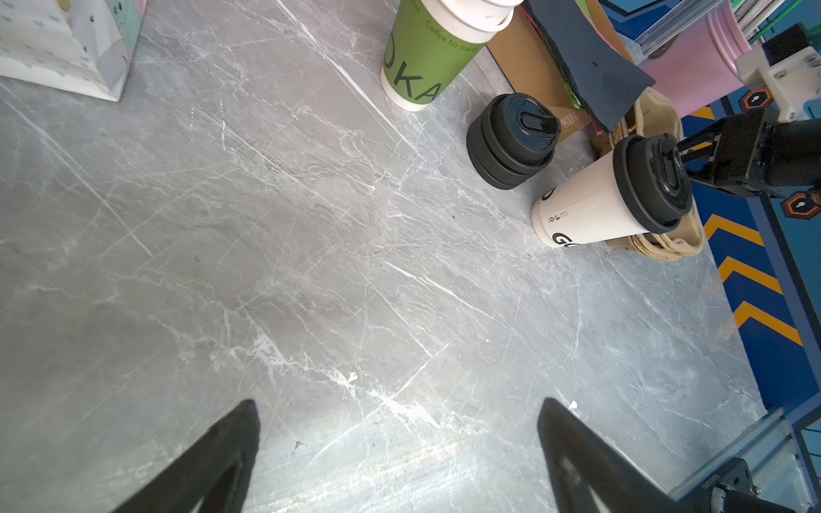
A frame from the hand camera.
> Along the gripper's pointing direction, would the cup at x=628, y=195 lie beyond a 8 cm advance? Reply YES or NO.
YES
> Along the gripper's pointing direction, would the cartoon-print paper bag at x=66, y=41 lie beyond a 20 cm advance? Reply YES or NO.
NO
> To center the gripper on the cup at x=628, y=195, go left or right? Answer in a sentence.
To reach the cup at x=628, y=195, the hand has to go right.
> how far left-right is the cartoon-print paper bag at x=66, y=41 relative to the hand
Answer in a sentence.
With respect to the gripper tips, the lateral displacement of the cartoon-print paper bag at x=66, y=41 is 17.6 cm left.
